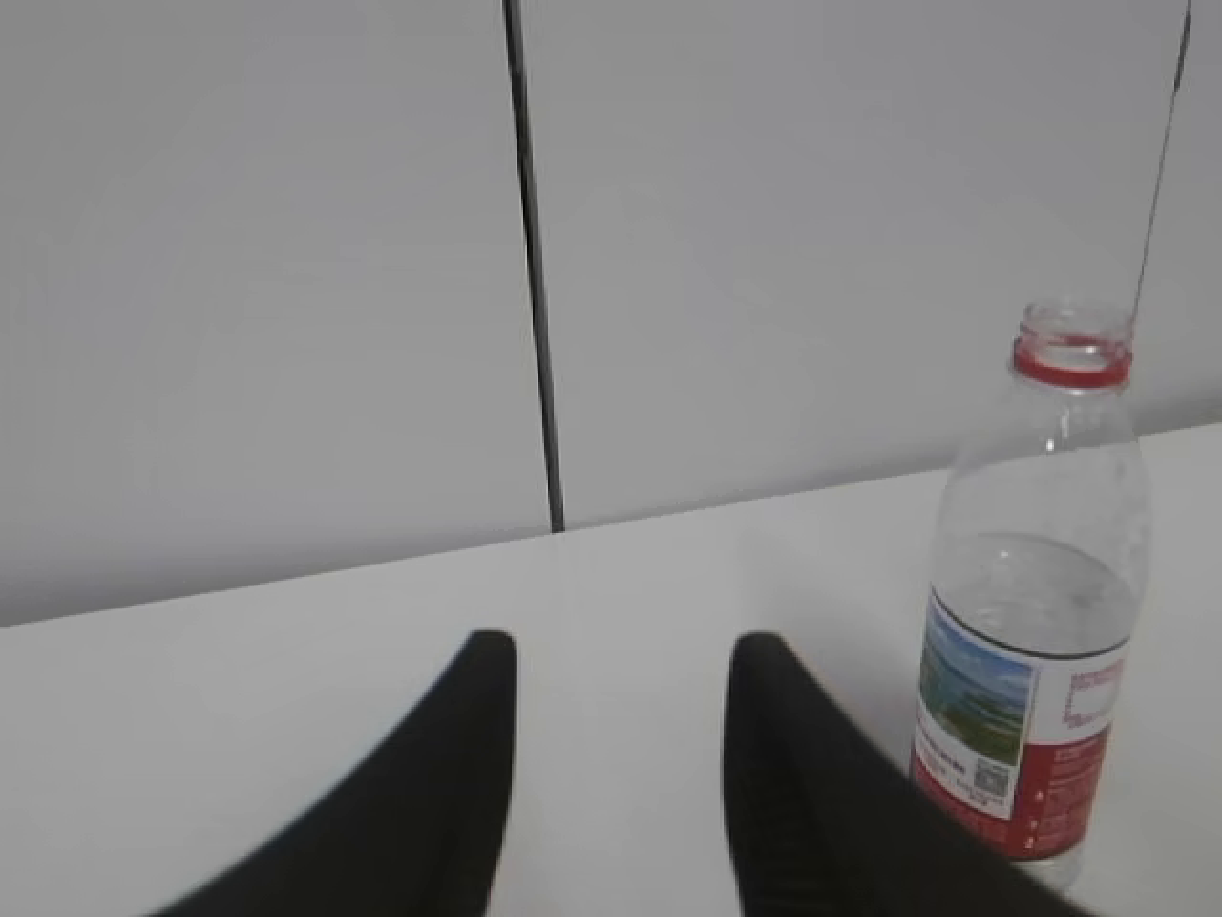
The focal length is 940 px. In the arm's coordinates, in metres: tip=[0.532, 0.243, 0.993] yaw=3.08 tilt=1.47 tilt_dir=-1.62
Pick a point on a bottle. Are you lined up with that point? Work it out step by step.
Bottle: at (1041, 545)
Where the gripper would land, going straight down: below the picture
Gap right in the picture ≈ 0.117 m
Gap up in the picture ≈ 0.139 m
Picture right, in the arm's axes = (cos(yaw), sin(yaw)) = (cos(3.08), sin(3.08)) = (-0.998, 0.062)
Picture up, in the arm's axes = (-sin(yaw), cos(yaw)) = (-0.062, -0.998)
Move = gap right * picture right + gap up * picture up = 0.117 * (-0.998, 0.062) + 0.139 * (-0.062, -0.998) = (-0.125, -0.131) m
Target = tip + move = (0.532, 0.243) + (-0.125, -0.131) = (0.407, 0.112) m
Distance to move = sqrt((-0.125)^2 + (-0.131)^2) = 0.181 m
Lined up (within 0.02 m)? 0.181 >= 0.02, so no
